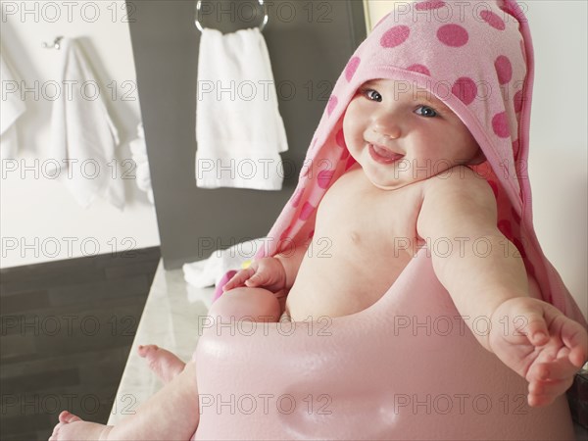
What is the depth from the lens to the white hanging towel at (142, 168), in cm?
282.6
